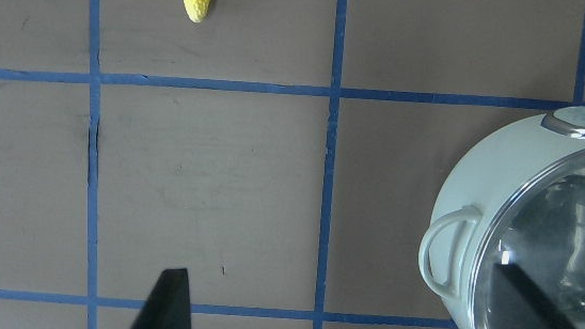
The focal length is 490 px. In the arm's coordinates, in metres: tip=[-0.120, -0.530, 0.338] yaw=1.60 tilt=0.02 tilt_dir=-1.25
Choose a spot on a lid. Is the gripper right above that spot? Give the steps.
Lid: pixel (566, 229)
Spot straight below the gripper: (317, 119)
Offset right in the image: about 0.233 m
Offset up in the image: about -0.099 m
Image right, in the arm's axes = (cos(yaw), sin(yaw)) = (cos(1.60), sin(1.60)) = (-0.029, 1.000)
Image up, in the arm's axes = (-sin(yaw), cos(yaw)) = (-1.000, -0.029)
Move = offset right * image right + offset up * image up = 0.233 * (-0.029, 1.000) + (-0.099) * (-1.000, -0.029) = (0.092, 0.236) m
Target = tip + move = (-0.120, -0.530) + (0.092, 0.236) = (-0.028, -0.294) m
Length of the move = sqrt(0.092^2 + 0.236^2) = 0.253 m
Lined up (within 0.02 m)? 0.253 >= 0.02, so no
